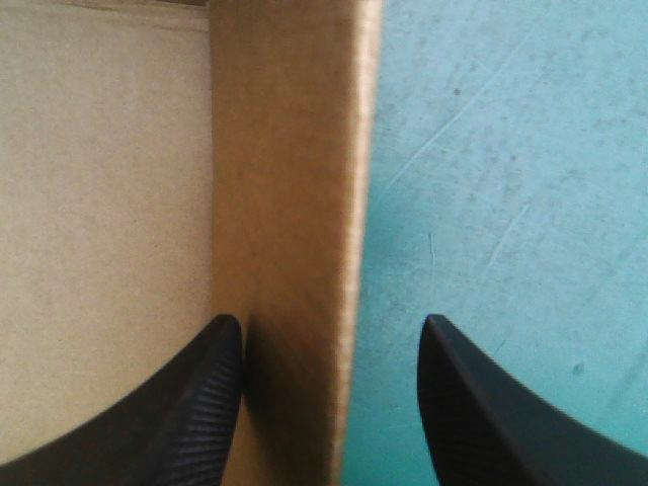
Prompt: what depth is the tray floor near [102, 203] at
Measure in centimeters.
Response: Its depth is about 18.0 cm.

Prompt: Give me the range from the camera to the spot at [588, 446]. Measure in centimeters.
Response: I'd estimate 6.9 cm.

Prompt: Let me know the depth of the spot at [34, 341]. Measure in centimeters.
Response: It's 18.8 cm away.

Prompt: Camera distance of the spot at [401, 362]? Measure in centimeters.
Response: Maybe 19.5 cm.

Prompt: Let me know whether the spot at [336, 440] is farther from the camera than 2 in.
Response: Yes.

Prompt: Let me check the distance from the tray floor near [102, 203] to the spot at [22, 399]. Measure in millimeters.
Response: Roughly 83 mm in a straight line.

